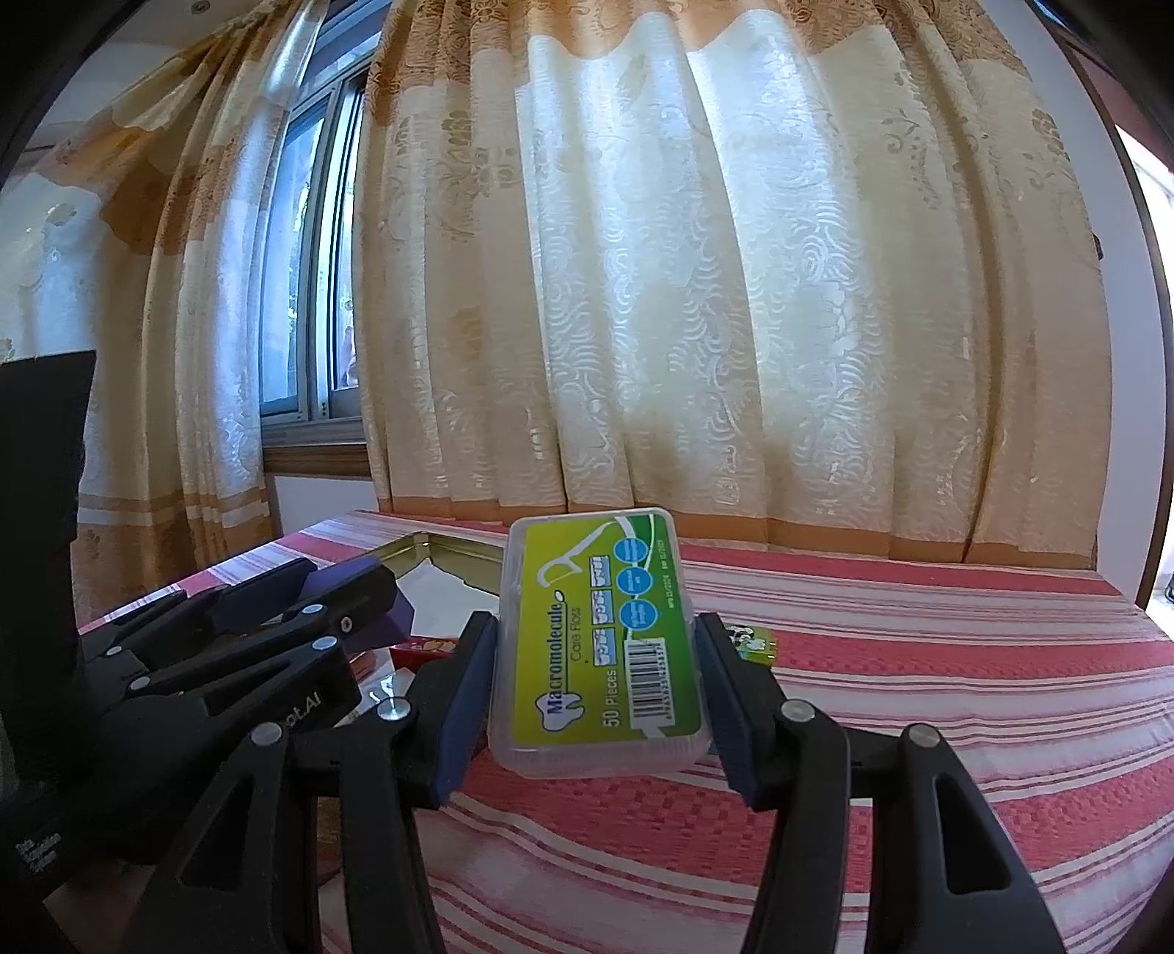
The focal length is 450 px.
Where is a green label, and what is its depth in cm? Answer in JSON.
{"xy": [605, 664], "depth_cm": 10.4}
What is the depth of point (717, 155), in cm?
37.6
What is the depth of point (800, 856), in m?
0.042
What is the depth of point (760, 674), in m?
0.087
